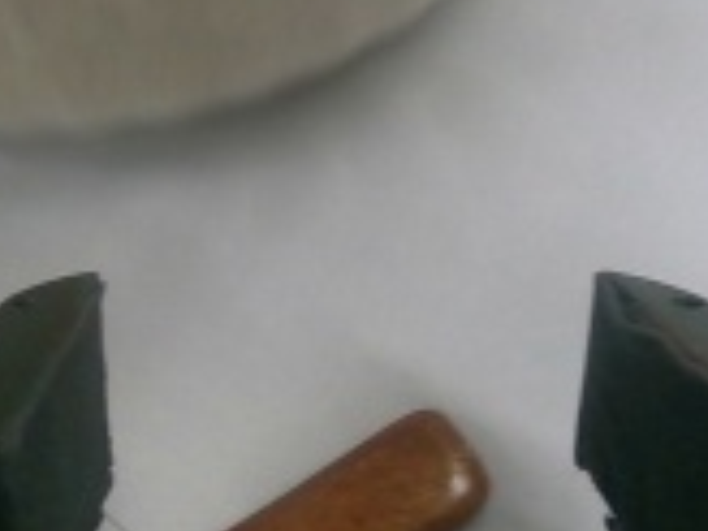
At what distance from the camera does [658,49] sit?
0.534 ft

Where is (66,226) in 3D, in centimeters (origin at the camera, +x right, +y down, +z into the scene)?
(-4.7, -0.6, 14.8)

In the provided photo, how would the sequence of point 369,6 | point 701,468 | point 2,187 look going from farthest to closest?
point 2,187
point 369,6
point 701,468

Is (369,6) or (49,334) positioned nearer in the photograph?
(49,334)

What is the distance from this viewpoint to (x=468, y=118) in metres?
0.157

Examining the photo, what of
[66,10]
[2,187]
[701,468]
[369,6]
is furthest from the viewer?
[2,187]

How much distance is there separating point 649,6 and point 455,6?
0.033 m

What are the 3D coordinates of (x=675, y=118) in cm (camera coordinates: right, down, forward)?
(5.1, -2.3, 15.6)

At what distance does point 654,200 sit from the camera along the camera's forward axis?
0.148 m

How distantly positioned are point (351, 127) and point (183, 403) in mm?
54

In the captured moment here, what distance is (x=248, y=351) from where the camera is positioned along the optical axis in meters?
0.137

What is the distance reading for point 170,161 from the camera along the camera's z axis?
154 millimetres

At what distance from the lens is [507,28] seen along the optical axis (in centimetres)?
16.6

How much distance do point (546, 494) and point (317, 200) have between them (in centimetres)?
5.6

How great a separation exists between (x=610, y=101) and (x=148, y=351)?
84mm

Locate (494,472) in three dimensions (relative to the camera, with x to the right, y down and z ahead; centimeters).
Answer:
(1.9, 2.8, 12.8)

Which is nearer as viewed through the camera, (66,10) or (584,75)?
(66,10)

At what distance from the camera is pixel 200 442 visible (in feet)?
0.429

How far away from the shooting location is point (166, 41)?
0.390ft

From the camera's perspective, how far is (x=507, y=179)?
0.495 feet

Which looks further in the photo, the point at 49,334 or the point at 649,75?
the point at 649,75

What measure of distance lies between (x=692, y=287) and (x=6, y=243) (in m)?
0.105
